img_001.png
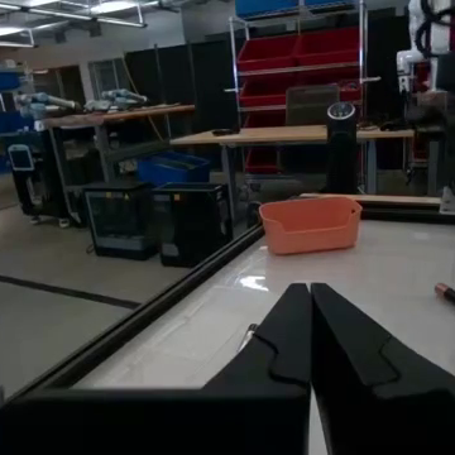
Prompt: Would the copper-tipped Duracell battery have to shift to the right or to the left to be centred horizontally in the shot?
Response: left

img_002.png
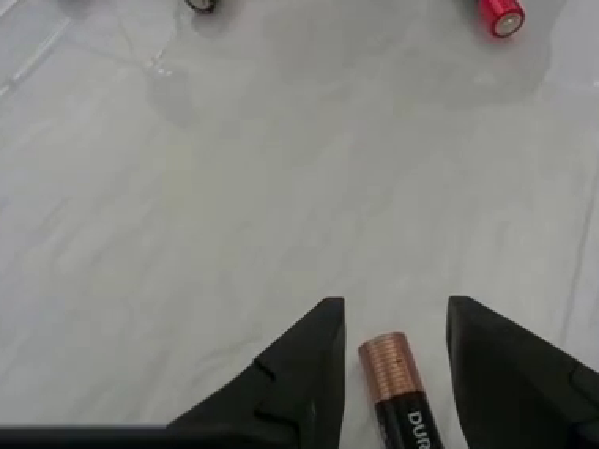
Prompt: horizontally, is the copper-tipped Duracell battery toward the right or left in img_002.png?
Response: right

